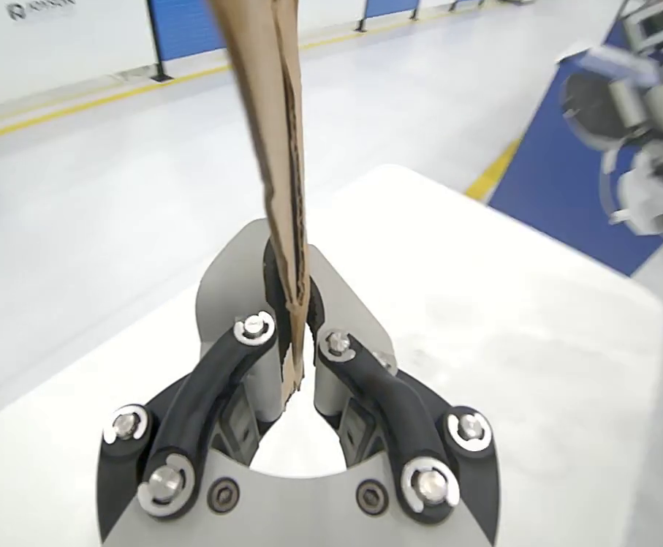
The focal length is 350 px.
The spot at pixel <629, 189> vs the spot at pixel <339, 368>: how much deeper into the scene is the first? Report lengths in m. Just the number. 0.29
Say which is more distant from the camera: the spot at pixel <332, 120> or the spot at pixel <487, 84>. spot at pixel <487, 84>
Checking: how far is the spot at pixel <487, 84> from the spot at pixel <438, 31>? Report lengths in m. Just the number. 1.63
